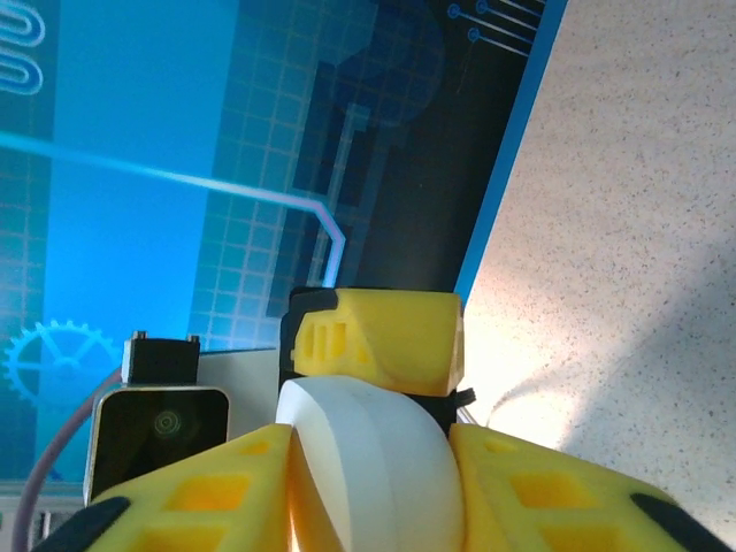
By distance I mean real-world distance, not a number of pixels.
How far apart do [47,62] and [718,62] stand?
2.312 ft

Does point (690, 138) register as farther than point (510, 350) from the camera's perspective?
No

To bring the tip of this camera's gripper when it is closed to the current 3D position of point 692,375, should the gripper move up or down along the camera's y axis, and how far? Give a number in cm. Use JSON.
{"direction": "down", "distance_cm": 4.2}

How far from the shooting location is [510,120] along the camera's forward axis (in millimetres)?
689

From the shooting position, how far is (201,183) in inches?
24.38

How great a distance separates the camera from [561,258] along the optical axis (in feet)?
1.722

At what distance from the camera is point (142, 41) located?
54.9cm

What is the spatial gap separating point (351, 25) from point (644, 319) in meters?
0.506

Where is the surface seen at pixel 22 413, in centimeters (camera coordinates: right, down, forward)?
(-51.6, 19.7, 66.2)

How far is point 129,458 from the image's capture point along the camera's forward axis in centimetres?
14.1

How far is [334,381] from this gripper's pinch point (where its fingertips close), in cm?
1.6

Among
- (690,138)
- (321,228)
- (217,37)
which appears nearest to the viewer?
(690,138)

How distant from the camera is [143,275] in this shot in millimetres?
641

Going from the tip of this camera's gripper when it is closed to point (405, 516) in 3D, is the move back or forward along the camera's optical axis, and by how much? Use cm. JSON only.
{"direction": "back", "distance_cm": 2.3}

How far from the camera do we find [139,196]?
605 millimetres

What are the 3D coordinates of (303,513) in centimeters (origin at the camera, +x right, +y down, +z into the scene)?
(-1.2, 4.3, 8.2)

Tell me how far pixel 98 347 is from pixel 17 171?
0.259 meters

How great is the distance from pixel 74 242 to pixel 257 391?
561 mm

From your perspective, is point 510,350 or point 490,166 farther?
point 490,166

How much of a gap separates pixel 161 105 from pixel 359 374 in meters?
0.595

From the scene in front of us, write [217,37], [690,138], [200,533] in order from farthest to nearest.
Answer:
[217,37]
[690,138]
[200,533]

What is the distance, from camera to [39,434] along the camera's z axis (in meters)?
0.678

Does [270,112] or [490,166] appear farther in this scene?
[490,166]

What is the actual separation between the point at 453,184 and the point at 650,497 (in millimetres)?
682

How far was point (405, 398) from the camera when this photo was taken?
0.296 feet

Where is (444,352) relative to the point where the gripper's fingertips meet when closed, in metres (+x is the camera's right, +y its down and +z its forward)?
(0.016, -0.018, 0.011)

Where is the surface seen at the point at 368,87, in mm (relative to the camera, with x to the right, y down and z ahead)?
(-2, -271, 632)
